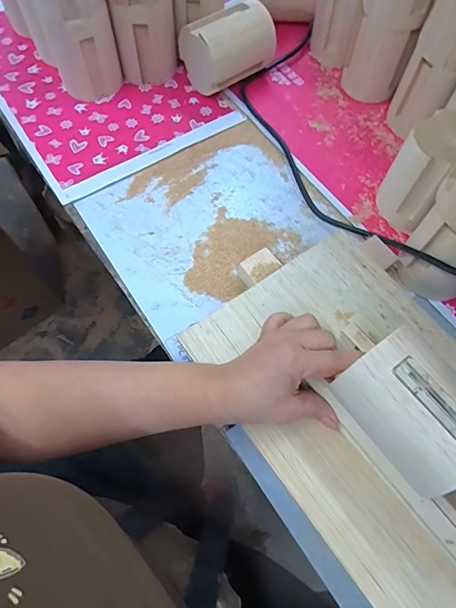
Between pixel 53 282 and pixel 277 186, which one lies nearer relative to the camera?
pixel 277 186

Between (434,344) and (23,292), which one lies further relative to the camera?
(23,292)

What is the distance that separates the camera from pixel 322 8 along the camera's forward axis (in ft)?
1.77

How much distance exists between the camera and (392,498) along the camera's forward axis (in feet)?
1.04

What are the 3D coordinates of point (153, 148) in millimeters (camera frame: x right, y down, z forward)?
(-94, -196, 512)

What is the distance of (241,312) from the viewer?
388mm

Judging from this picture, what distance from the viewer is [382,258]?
422mm

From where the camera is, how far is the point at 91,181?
0.48m

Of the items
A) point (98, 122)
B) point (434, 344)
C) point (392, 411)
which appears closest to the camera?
point (392, 411)

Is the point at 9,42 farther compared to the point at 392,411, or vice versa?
the point at 9,42

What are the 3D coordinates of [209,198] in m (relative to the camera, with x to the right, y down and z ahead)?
(-0.022, -0.125, 0.482)

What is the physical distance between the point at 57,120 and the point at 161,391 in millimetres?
419

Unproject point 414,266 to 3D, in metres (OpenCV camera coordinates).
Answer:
(0.196, -0.039, 0.425)

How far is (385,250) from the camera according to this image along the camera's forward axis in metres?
0.43

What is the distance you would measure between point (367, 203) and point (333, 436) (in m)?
0.29

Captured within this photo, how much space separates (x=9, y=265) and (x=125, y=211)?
583mm

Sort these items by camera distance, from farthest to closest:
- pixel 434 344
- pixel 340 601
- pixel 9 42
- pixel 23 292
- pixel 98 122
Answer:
pixel 23 292
pixel 9 42
pixel 98 122
pixel 434 344
pixel 340 601

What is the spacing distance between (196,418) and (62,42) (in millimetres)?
478

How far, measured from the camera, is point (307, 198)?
0.49 meters

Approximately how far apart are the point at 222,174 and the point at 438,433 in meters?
0.37

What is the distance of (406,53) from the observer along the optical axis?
497mm

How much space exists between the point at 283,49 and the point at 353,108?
14.5 centimetres

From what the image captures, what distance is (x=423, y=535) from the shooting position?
30.6 centimetres
